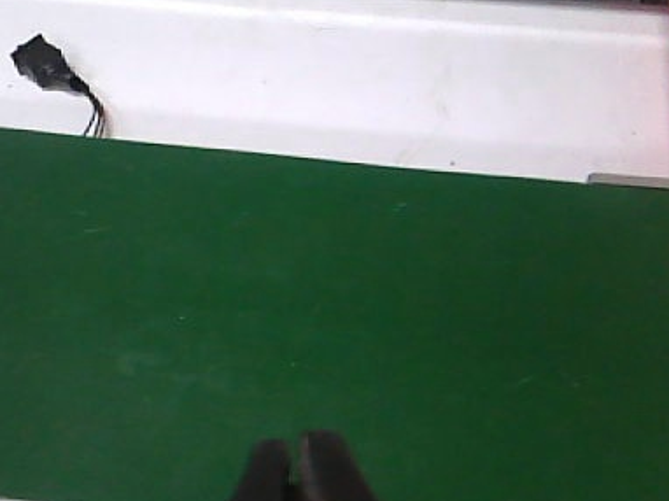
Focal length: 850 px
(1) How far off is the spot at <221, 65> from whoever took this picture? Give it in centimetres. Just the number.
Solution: 46.1
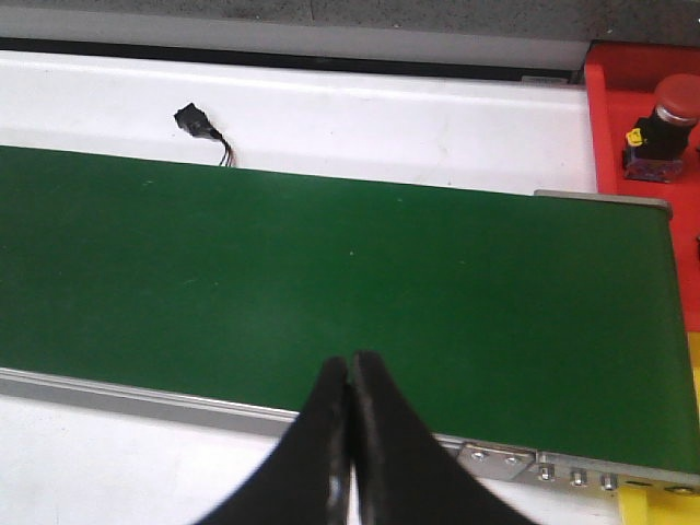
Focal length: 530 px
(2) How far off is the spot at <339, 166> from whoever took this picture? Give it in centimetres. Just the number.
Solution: 43.2
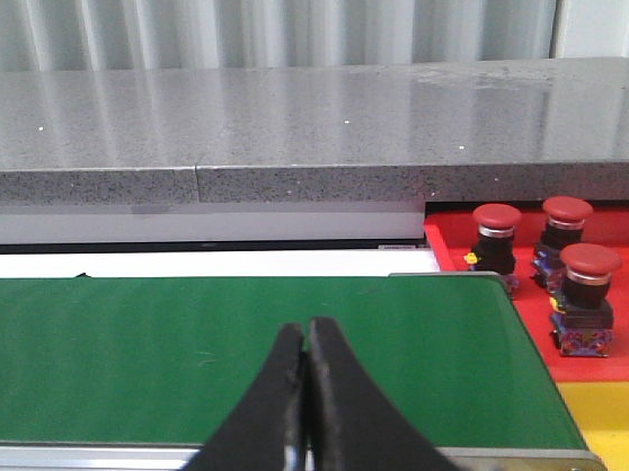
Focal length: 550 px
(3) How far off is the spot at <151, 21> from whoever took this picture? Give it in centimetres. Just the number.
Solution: 105.8
